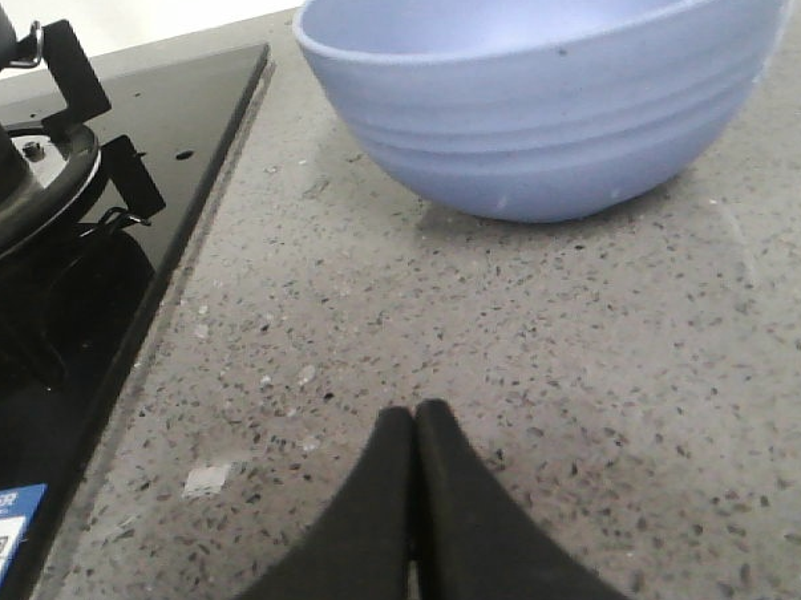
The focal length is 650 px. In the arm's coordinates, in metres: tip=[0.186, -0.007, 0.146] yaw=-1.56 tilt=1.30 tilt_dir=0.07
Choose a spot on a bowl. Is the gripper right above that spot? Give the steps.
Bowl: at (545, 90)
Spot straight below the gripper: (456, 546)
Gap right in the picture: about 0.039 m
Gap up in the picture: about 0.067 m
Picture right, in the arm's axes = (cos(yaw), sin(yaw)) = (cos(-1.56), sin(-1.56)) = (0.011, -1.000)
Picture up, in the arm's axes = (-sin(yaw), cos(yaw)) = (1.000, 0.011)
Move = gap right * picture right + gap up * picture up = 0.039 * (0.011, -1.000) + 0.067 * (1.000, 0.011) = (0.067, -0.038) m
New position = tip + move = (0.186, -0.007) + (0.067, -0.038) = (0.253, -0.045) m
Length of the move = sqrt(0.067^2 + (-0.038)^2) = 0.077 m
Lined up (within 0.02 m)? 0.077 >= 0.02, so no
